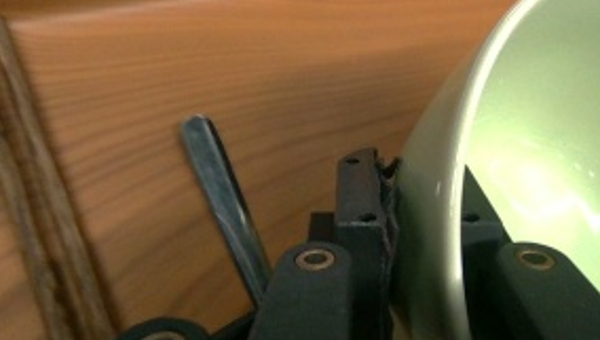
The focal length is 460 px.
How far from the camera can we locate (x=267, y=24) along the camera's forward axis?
0.504 feet

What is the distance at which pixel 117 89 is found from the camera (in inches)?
5.29

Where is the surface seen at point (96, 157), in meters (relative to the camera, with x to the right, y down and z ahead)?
(-0.053, -0.003, 0.127)

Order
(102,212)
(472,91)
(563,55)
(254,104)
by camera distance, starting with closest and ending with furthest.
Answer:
(472,91)
(563,55)
(102,212)
(254,104)

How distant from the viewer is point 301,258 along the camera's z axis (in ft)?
0.234

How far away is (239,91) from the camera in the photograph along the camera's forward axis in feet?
0.471

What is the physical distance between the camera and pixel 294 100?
0.147 meters

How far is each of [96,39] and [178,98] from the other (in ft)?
0.092

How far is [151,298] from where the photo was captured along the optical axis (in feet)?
0.390

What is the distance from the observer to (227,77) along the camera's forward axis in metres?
0.144

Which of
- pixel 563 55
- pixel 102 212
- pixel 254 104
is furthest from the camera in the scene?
pixel 254 104

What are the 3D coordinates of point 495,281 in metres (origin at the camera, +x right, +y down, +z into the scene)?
(0.028, 0.016, 0.063)

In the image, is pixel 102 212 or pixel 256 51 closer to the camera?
pixel 102 212

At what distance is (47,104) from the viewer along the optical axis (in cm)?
12.8

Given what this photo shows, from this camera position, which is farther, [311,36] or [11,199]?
[311,36]

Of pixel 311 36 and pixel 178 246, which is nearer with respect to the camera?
pixel 178 246

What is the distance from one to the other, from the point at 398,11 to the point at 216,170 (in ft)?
0.306

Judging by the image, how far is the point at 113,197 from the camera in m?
0.125

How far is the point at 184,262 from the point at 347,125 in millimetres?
65

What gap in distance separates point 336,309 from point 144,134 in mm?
91

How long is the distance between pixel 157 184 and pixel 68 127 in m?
0.027

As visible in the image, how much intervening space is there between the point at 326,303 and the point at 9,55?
11.3 centimetres

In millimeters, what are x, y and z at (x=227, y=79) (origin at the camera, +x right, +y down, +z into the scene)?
(-22, -28, 144)
